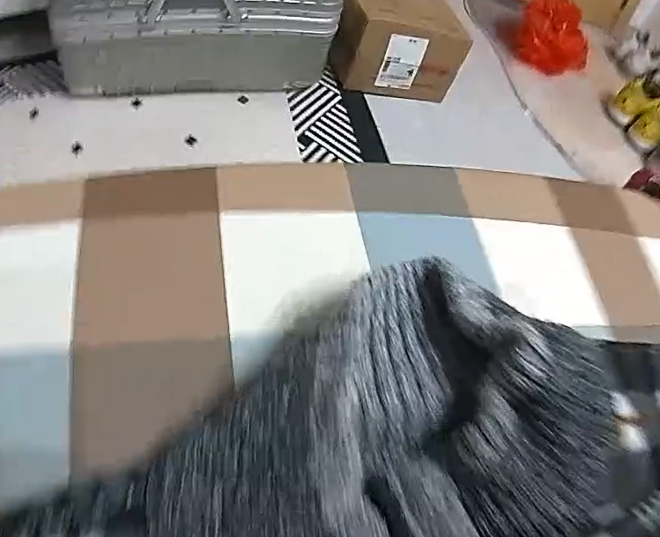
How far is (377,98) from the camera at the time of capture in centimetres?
106.0

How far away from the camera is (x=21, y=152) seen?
2.685 feet

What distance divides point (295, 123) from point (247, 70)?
0.444 feet

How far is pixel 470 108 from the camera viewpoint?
44.26 inches

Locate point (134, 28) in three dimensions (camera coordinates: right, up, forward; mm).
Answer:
(-313, 424, 823)

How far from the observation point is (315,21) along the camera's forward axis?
0.90m

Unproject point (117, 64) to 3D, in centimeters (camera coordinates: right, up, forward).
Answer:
(-36.1, 38.1, 87.7)

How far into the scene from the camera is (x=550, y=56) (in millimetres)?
1273

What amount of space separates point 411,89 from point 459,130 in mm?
127

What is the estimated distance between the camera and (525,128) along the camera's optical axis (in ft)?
3.71

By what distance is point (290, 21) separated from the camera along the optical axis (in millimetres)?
885

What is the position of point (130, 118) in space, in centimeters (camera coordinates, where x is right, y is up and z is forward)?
(-34.3, 28.1, 90.5)

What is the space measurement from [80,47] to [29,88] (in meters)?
0.18

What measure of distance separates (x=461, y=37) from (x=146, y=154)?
0.62m

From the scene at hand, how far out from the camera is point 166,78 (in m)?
0.93

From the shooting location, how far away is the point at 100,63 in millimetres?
863
